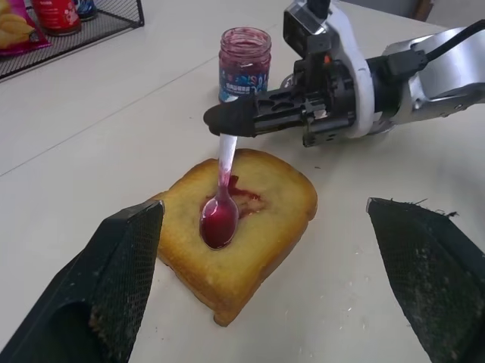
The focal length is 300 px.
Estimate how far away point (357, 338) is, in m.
0.19
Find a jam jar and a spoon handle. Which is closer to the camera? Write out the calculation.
Jam jar: pixel (245, 54), depth ≈ 29.8 cm
Spoon handle: pixel (228, 141), depth ≈ 24.0 cm
Comparison: 24.0 < 29.8
Closer to the camera: spoon handle
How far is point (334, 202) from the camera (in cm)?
26.6
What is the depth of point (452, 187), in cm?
28.5
